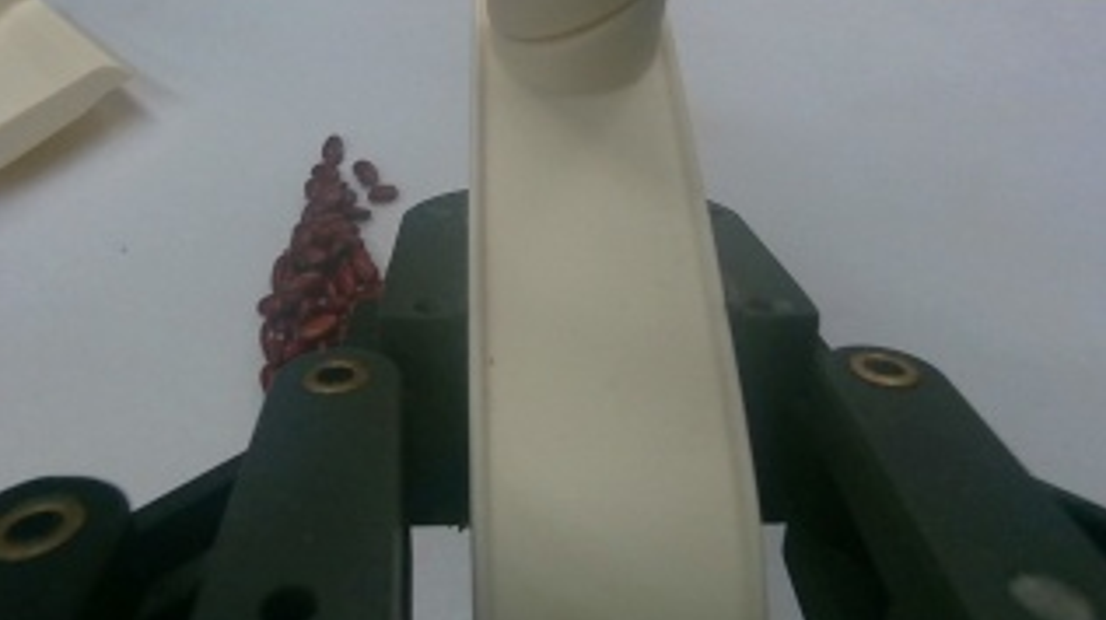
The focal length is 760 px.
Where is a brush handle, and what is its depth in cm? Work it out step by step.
Pixel: (593, 194)
Opposite edges: (471, 266), (716, 260)
Span in pixels = √((716 - 471)² + (266 - 260)²) = 245 px
Physical span ≈ 2.6 cm
Depth = focal length × physical span / span in pixels = 760 × 2.6 / 245 = 8.1 cm
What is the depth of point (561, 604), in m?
0.06
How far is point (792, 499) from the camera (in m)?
0.08
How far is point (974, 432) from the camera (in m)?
0.07
